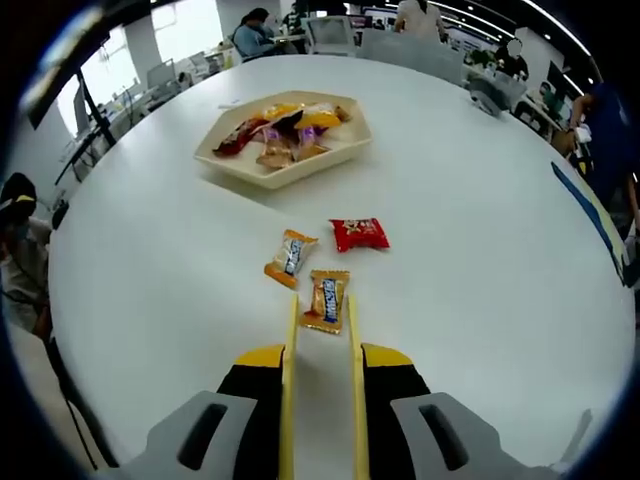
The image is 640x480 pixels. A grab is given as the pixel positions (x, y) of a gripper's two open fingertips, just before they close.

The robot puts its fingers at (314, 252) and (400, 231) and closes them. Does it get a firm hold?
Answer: Yes

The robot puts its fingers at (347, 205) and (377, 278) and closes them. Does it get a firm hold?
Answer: Yes

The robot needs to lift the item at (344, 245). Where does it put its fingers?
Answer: [[350, 216], [366, 262]]

